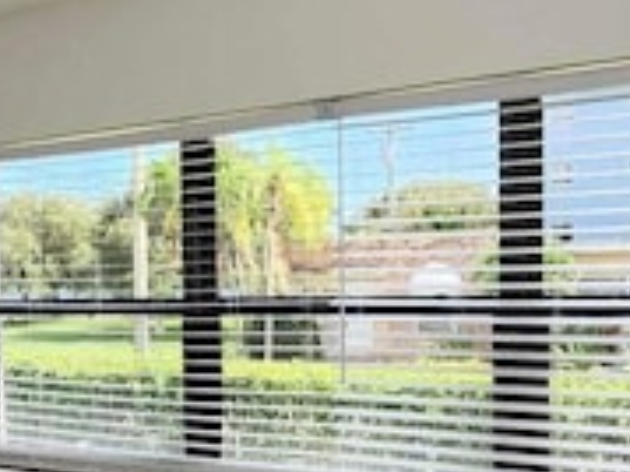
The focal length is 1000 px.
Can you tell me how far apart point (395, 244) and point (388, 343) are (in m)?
0.27

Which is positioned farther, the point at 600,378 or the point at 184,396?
the point at 184,396

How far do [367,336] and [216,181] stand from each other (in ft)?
2.26

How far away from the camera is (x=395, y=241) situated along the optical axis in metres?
2.77

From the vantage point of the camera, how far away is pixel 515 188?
2.62 metres

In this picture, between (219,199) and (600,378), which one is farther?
(219,199)

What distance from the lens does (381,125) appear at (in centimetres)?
279

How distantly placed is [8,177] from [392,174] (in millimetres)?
1486

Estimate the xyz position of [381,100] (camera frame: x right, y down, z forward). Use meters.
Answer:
(0.16, -0.35, 2.76)

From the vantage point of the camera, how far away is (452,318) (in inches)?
106

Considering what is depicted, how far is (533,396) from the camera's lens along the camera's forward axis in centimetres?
258

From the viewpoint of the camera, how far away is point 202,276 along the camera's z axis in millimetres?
3114

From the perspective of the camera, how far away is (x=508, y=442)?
2.60 metres

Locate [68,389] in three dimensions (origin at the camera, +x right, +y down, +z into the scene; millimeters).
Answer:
(-865, 535, 3378)

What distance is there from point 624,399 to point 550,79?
2.57 feet

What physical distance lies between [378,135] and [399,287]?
16.3 inches

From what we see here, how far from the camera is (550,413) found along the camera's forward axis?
256cm

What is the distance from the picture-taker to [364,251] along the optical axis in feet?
9.28

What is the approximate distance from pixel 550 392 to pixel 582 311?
217 millimetres

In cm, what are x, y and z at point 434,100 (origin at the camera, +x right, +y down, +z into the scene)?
(29, -34, 269)
